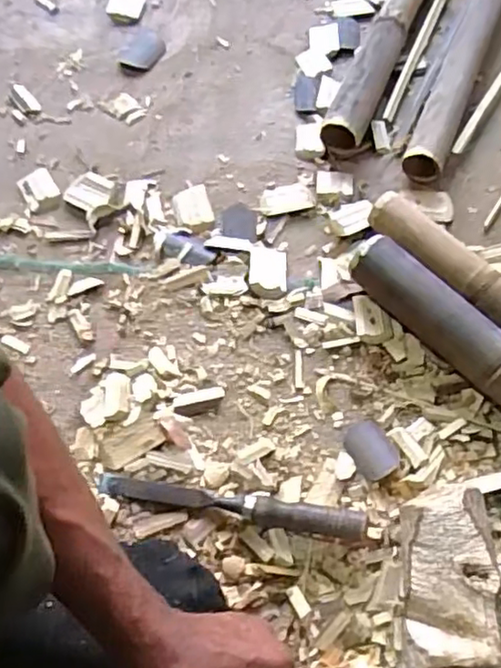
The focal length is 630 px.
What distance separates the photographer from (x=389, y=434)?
0.601 metres

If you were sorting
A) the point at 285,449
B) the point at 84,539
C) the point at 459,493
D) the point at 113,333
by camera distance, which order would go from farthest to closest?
the point at 113,333 → the point at 285,449 → the point at 459,493 → the point at 84,539

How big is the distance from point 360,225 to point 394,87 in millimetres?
243

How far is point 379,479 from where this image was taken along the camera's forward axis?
574 millimetres

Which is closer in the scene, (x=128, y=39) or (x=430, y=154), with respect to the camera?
(x=430, y=154)

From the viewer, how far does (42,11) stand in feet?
2.921

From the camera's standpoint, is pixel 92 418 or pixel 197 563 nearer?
pixel 197 563

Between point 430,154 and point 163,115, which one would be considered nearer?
point 430,154

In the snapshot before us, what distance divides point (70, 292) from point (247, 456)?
0.843 feet

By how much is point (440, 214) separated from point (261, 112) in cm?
26.4

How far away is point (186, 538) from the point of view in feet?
1.870

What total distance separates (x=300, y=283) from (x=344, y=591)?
1.018 feet

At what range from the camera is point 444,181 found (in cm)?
72.6

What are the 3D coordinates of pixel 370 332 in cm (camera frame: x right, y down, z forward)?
(12.4, -0.2, 63.6)

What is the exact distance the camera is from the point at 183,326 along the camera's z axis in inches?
26.22

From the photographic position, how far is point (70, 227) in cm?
73.5

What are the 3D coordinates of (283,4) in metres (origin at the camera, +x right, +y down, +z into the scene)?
(0.050, -0.472, 0.894)

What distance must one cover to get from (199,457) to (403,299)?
0.250 meters

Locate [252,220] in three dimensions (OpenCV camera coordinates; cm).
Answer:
(0.5, -13.1, 72.6)

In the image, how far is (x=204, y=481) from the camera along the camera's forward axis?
59.2 centimetres

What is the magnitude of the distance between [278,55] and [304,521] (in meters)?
0.626

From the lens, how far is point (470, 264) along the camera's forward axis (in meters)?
0.619

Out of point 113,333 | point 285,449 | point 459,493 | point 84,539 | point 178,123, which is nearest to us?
point 84,539
